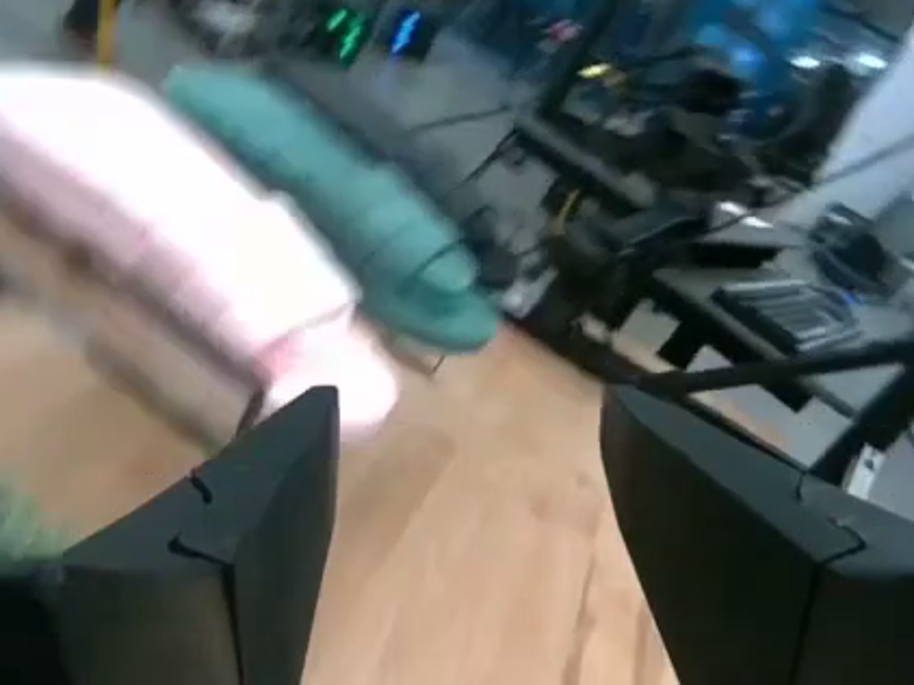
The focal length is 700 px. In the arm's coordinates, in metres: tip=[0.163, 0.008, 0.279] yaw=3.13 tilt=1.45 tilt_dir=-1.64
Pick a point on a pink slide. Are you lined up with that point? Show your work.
Pink slide: at (109, 165)
Spot straight below the gripper: below the image
Gap right in the image ~ -0.128 m
Gap up in the image ~ 0.228 m
Image right, in the arm's axes = (cos(yaw), sin(yaw)) = (cos(3.13), sin(3.13)) = (-1.000, 0.012)
Image up, in the arm's axes = (-sin(yaw), cos(yaw)) = (-0.012, -1.000)
Move = gap right * image right + gap up * image up = -0.128 * (-1.000, 0.012) + 0.228 * (-0.012, -1.000) = (0.125, -0.230) m
Target = tip + move = (0.163, 0.008) + (0.125, -0.230) = (0.288, -0.222) m
Length of the move = sqrt(0.125**2 + (-0.230)**2) = 0.262 m
Lined up (within 0.02 m)? 0.262 >= 0.02, so no
